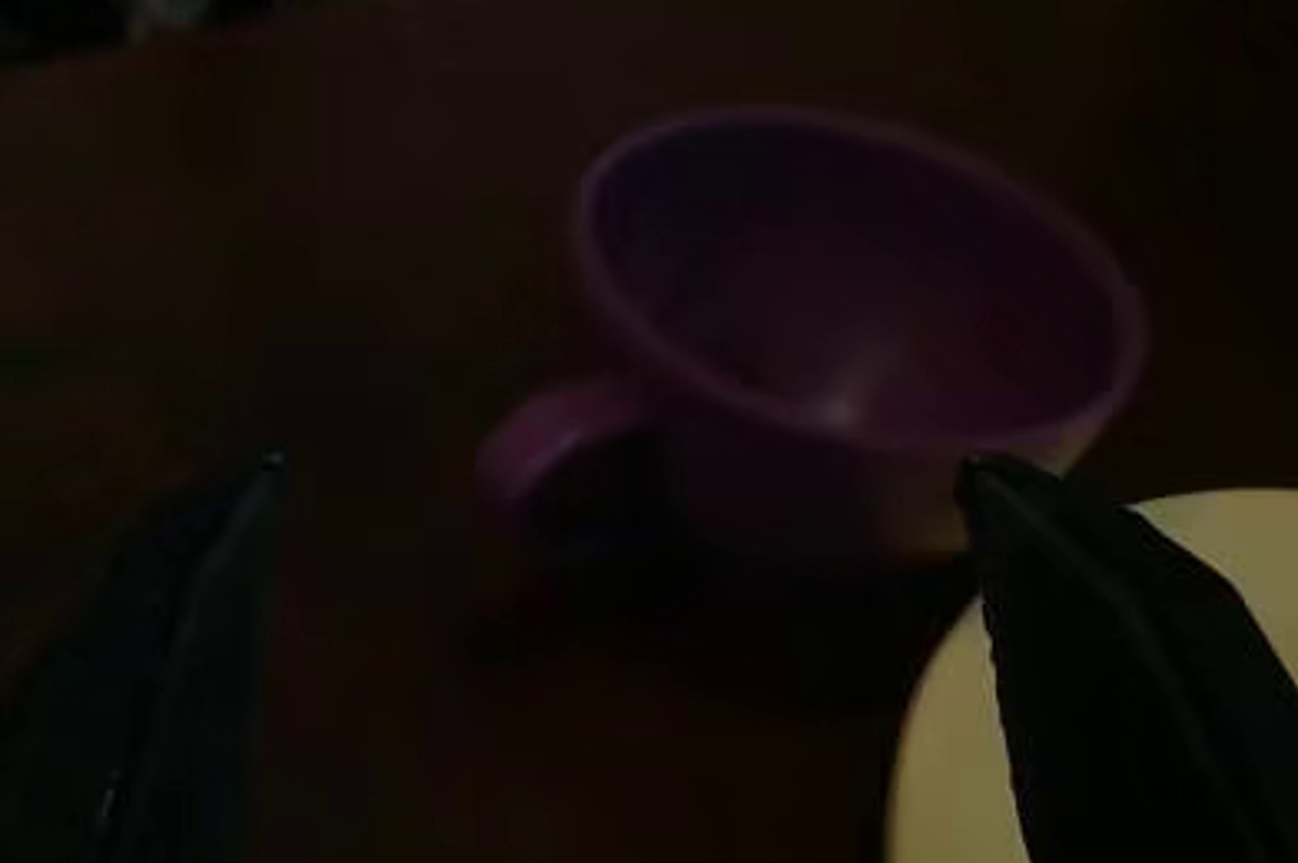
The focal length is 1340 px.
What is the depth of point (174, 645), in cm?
7.8
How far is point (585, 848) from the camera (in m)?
0.205
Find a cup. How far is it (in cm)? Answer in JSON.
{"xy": [841, 307], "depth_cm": 28.0}
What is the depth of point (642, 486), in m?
0.229
